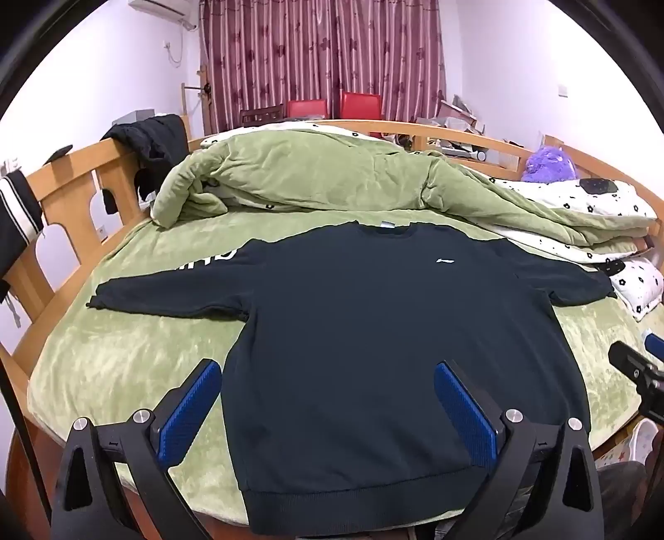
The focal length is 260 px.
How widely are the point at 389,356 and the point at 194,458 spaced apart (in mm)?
287

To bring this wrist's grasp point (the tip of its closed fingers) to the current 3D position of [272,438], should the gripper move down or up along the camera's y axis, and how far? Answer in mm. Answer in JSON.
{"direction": "down", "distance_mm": 124}

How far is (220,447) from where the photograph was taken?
239 mm

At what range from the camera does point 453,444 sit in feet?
0.74

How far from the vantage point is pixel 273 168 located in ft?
2.36

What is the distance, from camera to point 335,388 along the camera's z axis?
11.50 inches

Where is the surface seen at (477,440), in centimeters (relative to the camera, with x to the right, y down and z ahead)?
(5.0, 5.0, 6.3)

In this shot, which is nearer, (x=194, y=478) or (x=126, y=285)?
(x=194, y=478)

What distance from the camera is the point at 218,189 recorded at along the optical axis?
752mm

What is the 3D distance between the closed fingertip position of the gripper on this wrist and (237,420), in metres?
0.18

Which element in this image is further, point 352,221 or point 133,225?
point 133,225

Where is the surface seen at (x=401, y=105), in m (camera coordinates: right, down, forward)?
(0.709, -1.763, 1.922)

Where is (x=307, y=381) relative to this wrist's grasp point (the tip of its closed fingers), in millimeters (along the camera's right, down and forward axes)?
(-25, 78, 168)

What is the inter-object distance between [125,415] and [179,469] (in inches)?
4.78

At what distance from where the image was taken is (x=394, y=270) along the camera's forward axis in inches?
18.97

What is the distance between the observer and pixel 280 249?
551 millimetres

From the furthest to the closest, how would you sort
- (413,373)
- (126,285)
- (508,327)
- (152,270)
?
(152,270) > (126,285) > (508,327) > (413,373)

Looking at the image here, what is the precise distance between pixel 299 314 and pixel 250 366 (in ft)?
0.40

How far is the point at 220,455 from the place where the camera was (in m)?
0.23

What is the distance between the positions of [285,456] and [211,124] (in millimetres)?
2790

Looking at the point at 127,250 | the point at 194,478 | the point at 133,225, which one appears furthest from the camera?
the point at 133,225

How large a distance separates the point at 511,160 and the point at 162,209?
177.1 centimetres

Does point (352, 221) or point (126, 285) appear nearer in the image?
point (126, 285)

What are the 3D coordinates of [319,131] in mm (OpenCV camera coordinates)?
(-34, -604, 844)

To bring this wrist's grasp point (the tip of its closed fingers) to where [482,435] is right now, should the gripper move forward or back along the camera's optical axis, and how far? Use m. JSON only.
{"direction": "back", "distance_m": 0.070}

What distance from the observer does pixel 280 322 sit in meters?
0.37

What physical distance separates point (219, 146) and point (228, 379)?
71.6 centimetres
